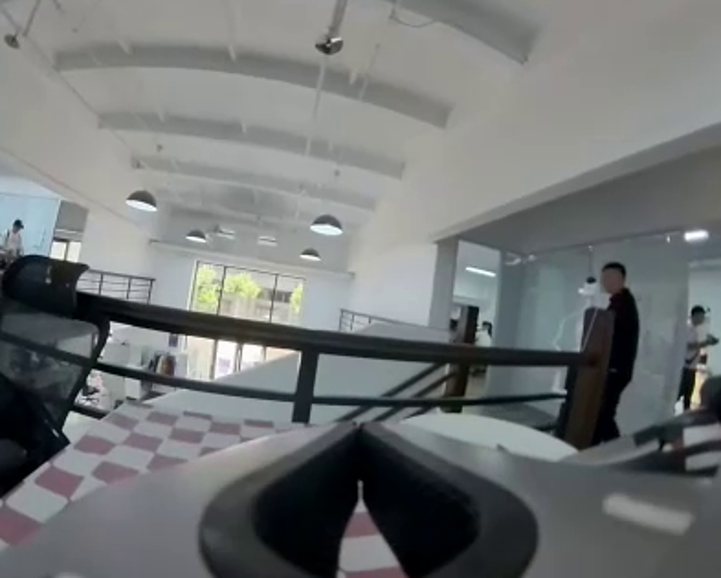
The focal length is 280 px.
What's the camera's distance to the surface at (167, 145)? A rough figure will do. Reply in plain English.
I'd estimate 13 feet.
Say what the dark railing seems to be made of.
Painted metal
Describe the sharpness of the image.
The image is rather soft and slightly blurry, with little fine detail.
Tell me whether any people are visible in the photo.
Yes, there are people.
Depth check: which is nearer the camera, the surface at (441, 266) or the surface at (114, 254)? Reply in plain English.
Should be the surface at (441, 266).
Depth check: is the checked cloth located at (125, 448) in front of the surface at (498, 175) from the camera's point of view? True or false?
True
